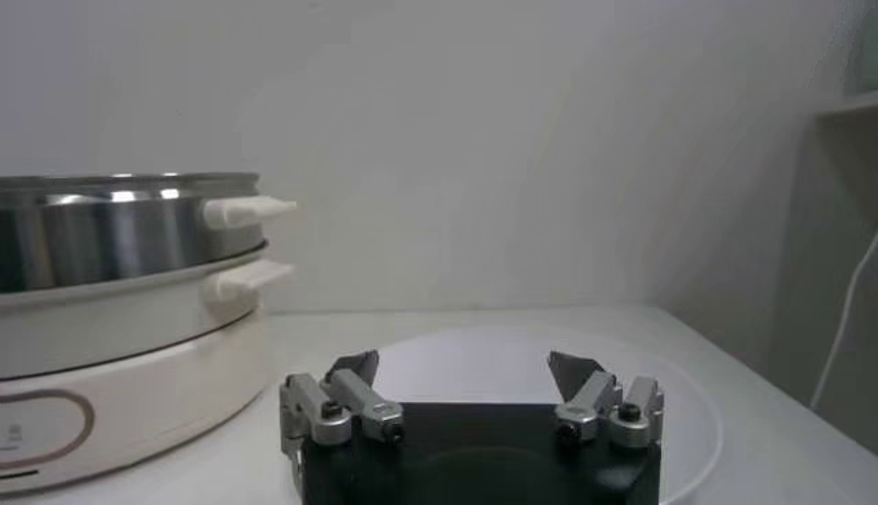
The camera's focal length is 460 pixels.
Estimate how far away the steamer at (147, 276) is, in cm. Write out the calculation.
Real size ≈ 20.7 cm
Endpoints: (147, 176), (147, 457)
Size in pixels = 457 - 176 = 281 px
Distance = focal length * real size / size in pixels = 460 * 20.7 / 281 = 33.9 cm
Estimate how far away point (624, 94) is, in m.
0.623
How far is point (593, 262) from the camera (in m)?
0.675
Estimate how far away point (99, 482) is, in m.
0.328
